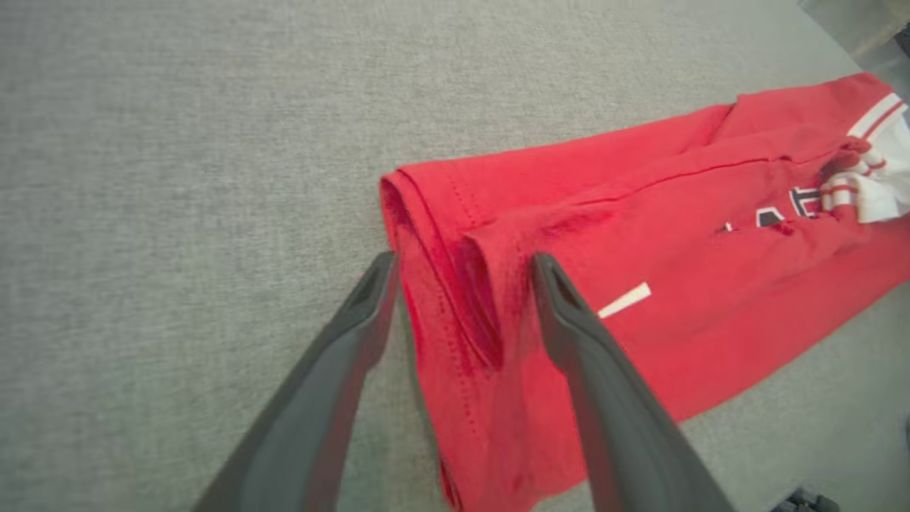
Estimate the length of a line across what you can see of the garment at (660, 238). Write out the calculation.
Real size ≈ 13.5 cm
Endpoints: (637, 126), (697, 413)
Size in pixels = √((697 - 637)² + (413 - 126)²) = 293 px
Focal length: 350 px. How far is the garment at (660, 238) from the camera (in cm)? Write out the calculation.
Depth = focal length · real size / size in pixels = 350 · 13.5 / 293 = 16.1 cm
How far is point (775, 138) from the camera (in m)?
0.18
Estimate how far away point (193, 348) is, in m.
0.10
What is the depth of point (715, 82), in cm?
23.2
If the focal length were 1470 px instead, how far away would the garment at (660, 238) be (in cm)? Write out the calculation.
Depth = focal length · real size / size in pixels = 1470 · 13.5 / 293 = 67.7 cm
